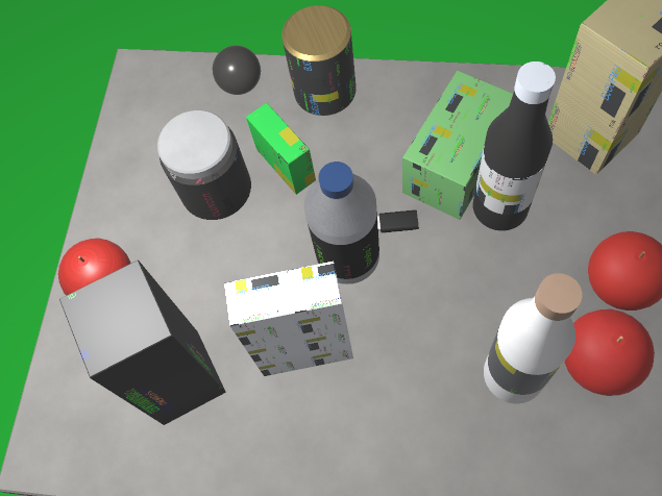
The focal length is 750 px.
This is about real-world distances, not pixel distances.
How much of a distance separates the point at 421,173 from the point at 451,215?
0.071 metres

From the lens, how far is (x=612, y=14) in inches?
26.48

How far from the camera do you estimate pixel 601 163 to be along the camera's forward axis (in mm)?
795

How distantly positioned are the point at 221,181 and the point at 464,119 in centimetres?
25.8

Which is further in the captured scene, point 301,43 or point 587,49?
point 301,43

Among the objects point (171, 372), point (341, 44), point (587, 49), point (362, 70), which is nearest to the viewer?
point (171, 372)

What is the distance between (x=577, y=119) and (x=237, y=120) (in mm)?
383

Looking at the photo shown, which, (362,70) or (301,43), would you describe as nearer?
(301,43)

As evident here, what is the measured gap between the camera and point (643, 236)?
71.9 cm

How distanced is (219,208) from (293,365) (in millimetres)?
191

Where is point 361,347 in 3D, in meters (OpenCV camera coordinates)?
(0.031, 0.101, 0.763)

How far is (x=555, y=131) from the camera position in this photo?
0.821m

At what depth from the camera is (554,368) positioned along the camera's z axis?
24.12 inches

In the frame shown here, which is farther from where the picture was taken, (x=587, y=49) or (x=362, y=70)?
(x=362, y=70)

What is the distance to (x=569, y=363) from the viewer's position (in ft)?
2.279

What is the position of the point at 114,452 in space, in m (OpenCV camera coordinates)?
(-0.215, 0.203, 0.741)

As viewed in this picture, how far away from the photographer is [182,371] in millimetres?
649

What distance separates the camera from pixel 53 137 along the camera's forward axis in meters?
1.977

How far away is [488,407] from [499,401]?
0.042 feet

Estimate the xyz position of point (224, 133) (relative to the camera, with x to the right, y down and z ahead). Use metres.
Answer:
(-0.107, -0.115, 0.752)

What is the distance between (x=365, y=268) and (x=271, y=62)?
310 mm

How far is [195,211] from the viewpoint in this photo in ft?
2.677

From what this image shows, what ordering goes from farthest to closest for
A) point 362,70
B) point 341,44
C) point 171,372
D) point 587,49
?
1. point 362,70
2. point 341,44
3. point 587,49
4. point 171,372
